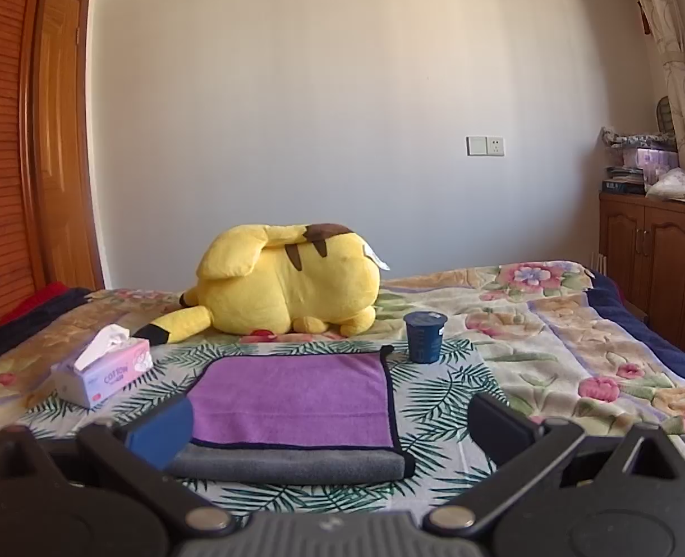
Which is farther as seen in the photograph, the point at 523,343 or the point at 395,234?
the point at 395,234

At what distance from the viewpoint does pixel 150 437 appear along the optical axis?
0.314 feet

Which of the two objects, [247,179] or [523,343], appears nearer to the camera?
[523,343]

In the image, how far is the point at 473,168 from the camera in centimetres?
170.9

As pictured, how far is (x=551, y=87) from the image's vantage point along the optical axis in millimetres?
1583

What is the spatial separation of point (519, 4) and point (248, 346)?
1896mm

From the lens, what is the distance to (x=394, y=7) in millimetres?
1564

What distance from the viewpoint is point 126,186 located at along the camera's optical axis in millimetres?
1840

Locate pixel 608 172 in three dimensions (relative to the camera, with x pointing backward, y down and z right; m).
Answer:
(-1.615, -0.511, 1.247)

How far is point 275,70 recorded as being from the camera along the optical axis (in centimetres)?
167.2

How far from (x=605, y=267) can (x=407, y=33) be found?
4.504ft

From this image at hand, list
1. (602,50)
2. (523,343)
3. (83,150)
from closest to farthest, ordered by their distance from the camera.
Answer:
(523,343) < (602,50) < (83,150)

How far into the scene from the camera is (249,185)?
5.920 ft

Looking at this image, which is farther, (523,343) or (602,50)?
(602,50)

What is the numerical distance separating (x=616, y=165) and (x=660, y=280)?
2.103ft

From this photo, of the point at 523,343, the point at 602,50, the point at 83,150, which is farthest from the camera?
the point at 83,150

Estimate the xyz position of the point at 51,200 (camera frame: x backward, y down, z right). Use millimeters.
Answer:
(-1515, -370, -1305)

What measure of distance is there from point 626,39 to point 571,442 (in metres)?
2.322

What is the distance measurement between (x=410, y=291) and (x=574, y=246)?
1.176 metres

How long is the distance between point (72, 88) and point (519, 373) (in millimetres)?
2211

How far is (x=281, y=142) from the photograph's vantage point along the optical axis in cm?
174.8

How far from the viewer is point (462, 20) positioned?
1.552m

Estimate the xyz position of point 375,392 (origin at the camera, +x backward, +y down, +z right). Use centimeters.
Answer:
(-52.3, 14.7, 4.3)
